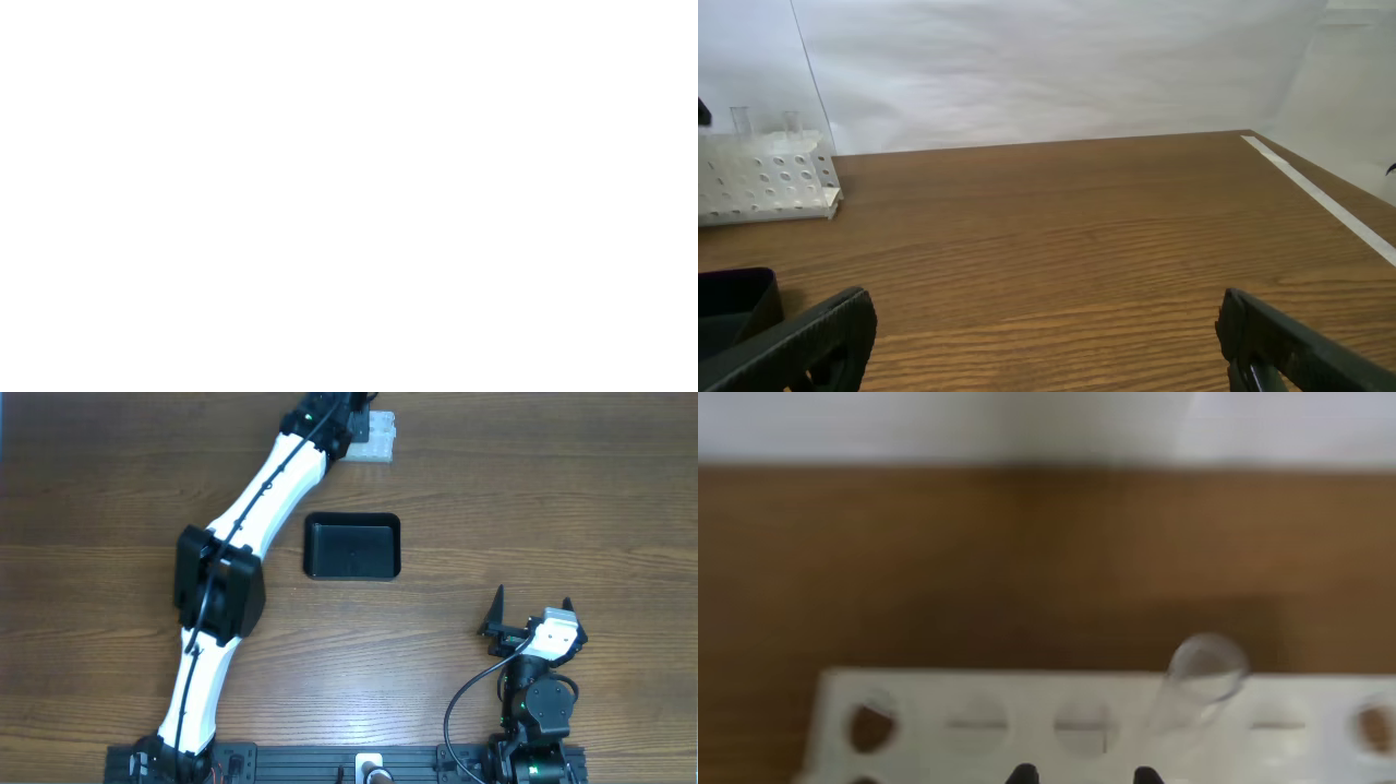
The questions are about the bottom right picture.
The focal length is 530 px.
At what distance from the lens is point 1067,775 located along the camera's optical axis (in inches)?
5.99

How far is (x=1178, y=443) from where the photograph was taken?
0.916 ft

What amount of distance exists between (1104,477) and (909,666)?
14.6 cm

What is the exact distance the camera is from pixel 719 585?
0.278 meters

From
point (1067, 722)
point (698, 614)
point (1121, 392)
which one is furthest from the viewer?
point (698, 614)

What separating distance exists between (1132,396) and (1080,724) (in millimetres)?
165

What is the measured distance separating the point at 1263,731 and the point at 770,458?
29.0cm

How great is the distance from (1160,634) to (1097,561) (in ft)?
0.165

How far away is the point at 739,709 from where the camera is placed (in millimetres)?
253

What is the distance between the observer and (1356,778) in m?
0.148

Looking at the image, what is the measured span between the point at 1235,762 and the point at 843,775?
11.5cm

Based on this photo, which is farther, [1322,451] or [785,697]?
[1322,451]

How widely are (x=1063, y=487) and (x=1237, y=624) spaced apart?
120 millimetres

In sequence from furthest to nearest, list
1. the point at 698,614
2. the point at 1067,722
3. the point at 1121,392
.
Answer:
1. the point at 698,614
2. the point at 1121,392
3. the point at 1067,722

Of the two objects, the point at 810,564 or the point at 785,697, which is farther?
the point at 810,564

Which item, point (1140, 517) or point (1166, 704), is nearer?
point (1166, 704)

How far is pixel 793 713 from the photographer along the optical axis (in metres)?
0.251

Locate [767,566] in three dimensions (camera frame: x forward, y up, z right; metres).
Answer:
(0.282, 0.011, -0.143)

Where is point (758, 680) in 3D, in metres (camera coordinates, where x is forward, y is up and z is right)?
(0.258, -0.045, -0.136)

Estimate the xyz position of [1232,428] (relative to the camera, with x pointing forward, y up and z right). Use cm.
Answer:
(26.7, 8.3, 9.7)

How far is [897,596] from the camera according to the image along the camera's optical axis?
272 mm

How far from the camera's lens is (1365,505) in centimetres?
28.7

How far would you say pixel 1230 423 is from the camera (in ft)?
0.868
